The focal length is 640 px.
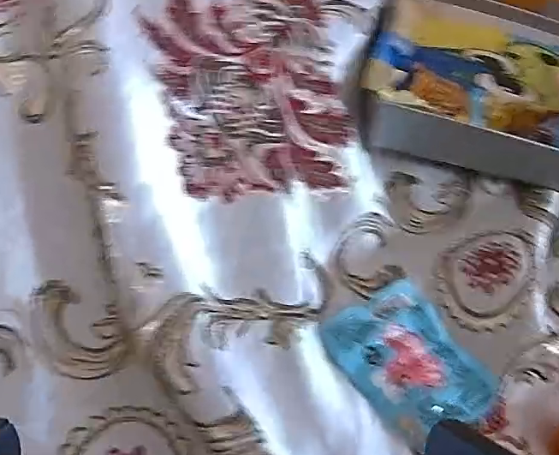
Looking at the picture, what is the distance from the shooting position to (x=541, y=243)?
375mm

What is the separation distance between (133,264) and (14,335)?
0.215 ft

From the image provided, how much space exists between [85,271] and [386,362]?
0.539 feet

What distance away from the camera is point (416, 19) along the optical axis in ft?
1.91

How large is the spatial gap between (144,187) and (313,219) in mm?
118

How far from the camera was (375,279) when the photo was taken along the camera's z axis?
1.228 ft

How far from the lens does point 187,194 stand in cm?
34.8

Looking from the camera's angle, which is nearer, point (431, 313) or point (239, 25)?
point (431, 313)

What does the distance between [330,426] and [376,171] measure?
0.20 metres

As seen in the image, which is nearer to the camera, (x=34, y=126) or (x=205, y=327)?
(x=205, y=327)

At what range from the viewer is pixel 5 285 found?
0.29 meters

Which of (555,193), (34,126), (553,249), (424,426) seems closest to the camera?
(424,426)

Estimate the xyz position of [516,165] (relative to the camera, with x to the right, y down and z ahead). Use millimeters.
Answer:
(163, -43, 413)

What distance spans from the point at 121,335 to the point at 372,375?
13.1 centimetres

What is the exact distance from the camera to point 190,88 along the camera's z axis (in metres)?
0.39

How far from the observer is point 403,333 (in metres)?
0.34

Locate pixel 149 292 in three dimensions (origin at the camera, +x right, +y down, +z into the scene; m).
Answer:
(-0.058, 0.029, 0.279)

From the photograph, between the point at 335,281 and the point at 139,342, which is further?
the point at 335,281

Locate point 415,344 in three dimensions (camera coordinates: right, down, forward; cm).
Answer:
(7.4, 6.2, 33.5)

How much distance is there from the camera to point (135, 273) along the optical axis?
283 millimetres

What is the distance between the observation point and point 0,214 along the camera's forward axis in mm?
312

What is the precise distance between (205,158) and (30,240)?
0.11 metres

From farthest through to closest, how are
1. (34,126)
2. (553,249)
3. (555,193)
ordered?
(555,193) > (553,249) > (34,126)
